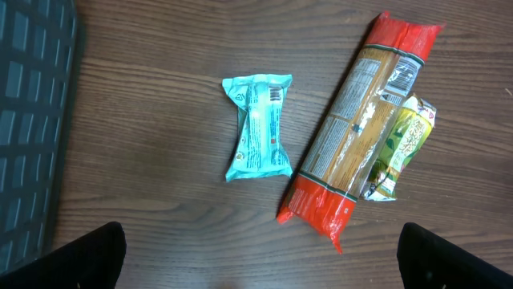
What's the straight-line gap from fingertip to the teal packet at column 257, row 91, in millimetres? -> 228
